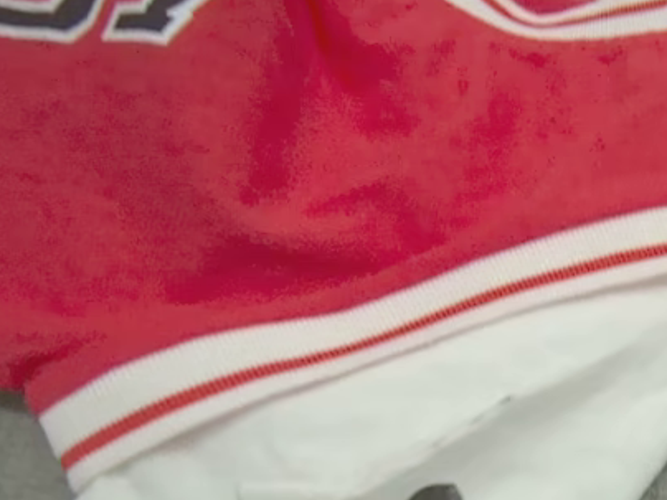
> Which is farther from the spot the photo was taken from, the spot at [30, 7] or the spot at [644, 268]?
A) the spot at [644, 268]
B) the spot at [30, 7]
B
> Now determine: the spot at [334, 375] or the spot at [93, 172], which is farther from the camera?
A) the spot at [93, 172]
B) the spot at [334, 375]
A
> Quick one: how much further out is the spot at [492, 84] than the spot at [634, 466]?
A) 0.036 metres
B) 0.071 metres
B
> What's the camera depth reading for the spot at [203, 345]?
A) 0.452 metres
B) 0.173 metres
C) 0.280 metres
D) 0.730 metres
B
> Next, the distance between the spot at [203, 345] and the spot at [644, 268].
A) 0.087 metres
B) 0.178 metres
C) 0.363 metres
A
